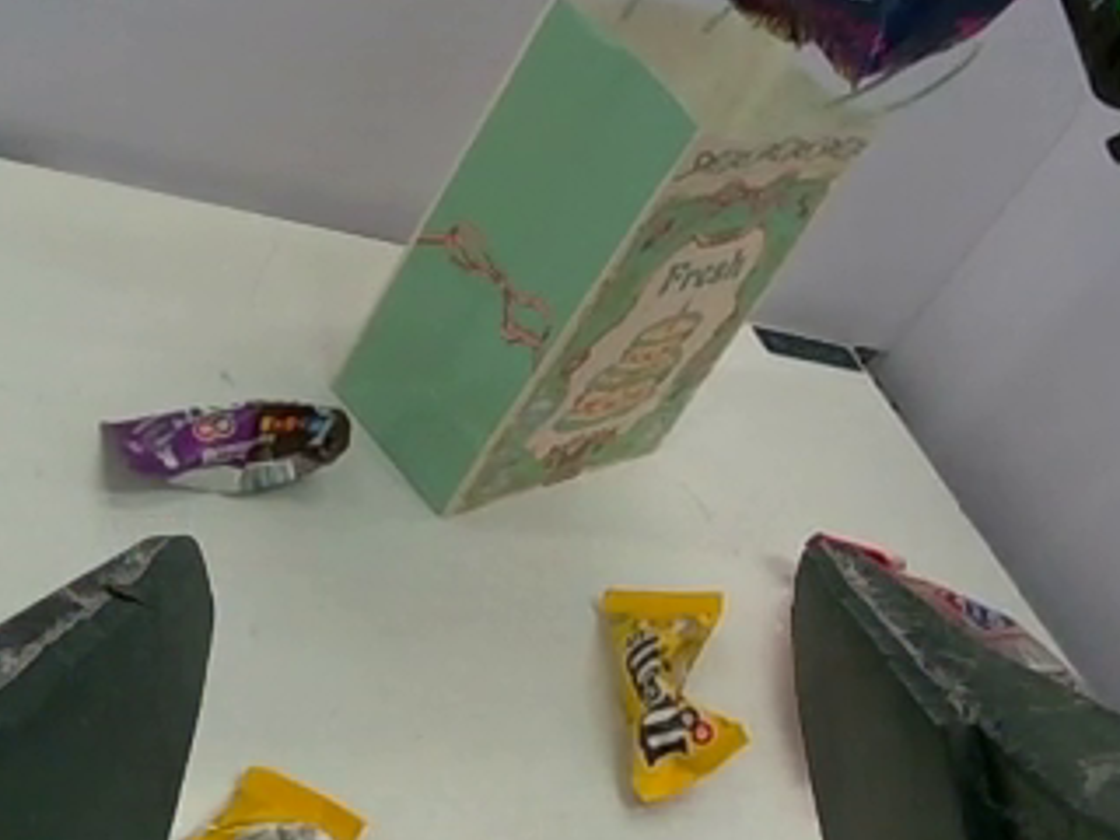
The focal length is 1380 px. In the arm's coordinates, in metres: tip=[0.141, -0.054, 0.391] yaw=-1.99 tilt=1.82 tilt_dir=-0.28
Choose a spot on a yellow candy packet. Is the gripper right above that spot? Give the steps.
Yellow candy packet: at (278, 831)
Spot straight below the gripper: below the image
Gap right in the image ≈ 0.070 m
Gap up in the image ≈ 0.237 m
Image right, in the arm's axes = (cos(yaw), sin(yaw)) = (cos(-1.99), sin(-1.99)) = (-0.407, -0.913)
Image up, in the arm's axes = (-sin(yaw), cos(yaw)) = (0.913, -0.407)
Move = gap right · image right + gap up · image up = 0.070 · (-0.407, -0.913) + 0.237 · (0.913, -0.407) = (0.188, -0.160) m
New position = tip + move = (0.141, -0.054) + (0.188, -0.160) = (0.329, -0.214) m
Distance to move = √(0.188² + (-0.160)²) = 0.247 m
Lined up (within 0.02 m)? 0.247 ≥ 0.02, so no
